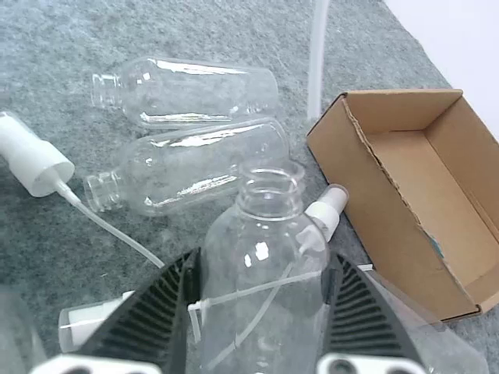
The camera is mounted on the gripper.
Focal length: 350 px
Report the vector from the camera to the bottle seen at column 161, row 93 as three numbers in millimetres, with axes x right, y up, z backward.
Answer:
(-68, 67, -251)
